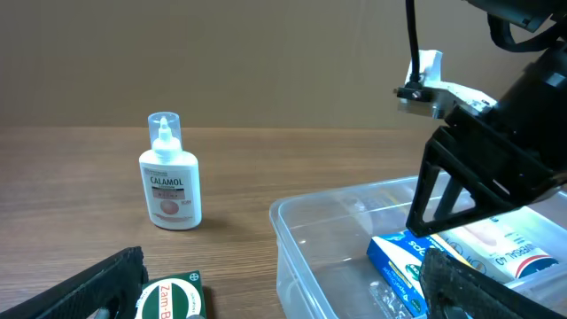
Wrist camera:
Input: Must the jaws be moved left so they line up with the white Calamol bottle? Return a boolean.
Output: true
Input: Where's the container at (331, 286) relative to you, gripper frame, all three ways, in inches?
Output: 1.9 to the right; 6.8 down; 5.4 forward
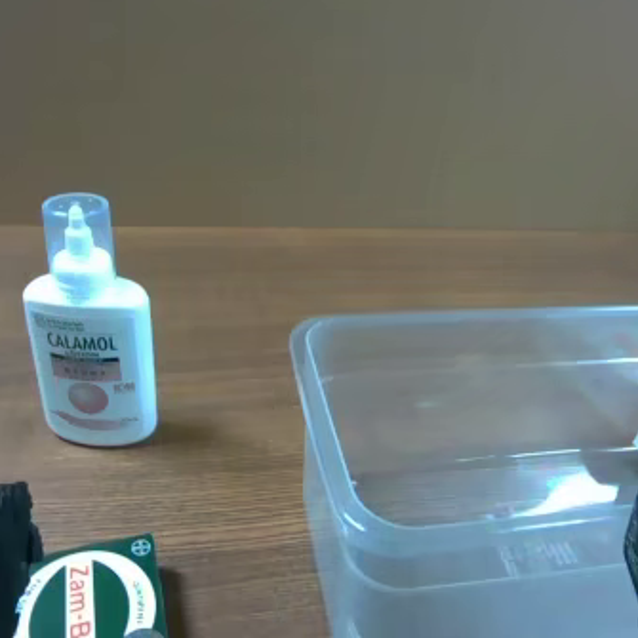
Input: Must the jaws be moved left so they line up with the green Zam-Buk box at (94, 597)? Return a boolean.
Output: true
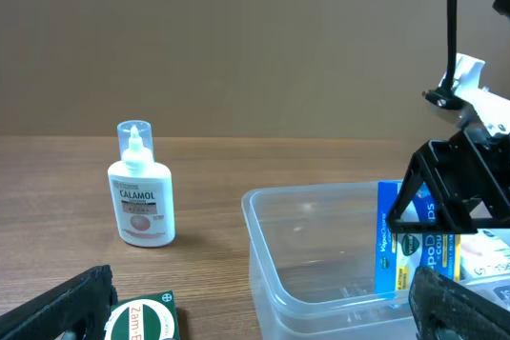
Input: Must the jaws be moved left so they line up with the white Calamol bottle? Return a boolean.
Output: true
